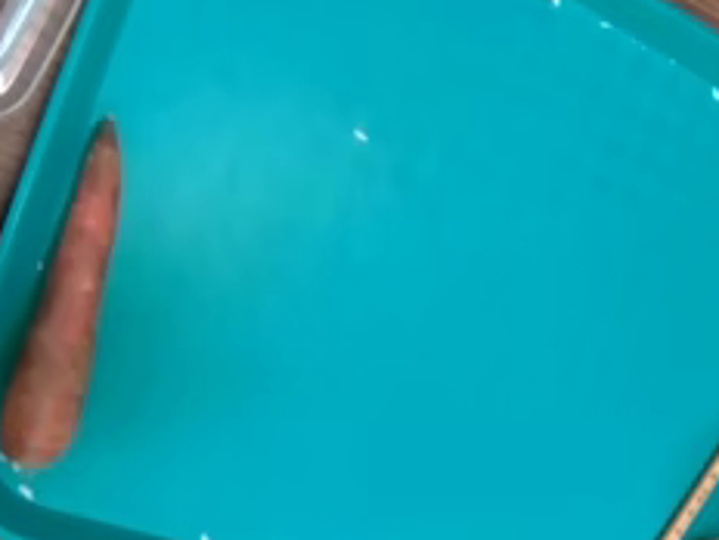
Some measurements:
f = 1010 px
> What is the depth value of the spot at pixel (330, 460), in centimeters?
42.6 centimeters
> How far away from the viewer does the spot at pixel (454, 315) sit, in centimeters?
43.9 centimeters
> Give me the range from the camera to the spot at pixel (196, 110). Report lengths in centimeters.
40.0 centimeters
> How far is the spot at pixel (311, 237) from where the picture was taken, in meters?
0.417 meters
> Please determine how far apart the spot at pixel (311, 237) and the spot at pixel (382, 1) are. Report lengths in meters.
0.099 meters
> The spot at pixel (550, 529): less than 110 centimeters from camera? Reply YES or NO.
YES
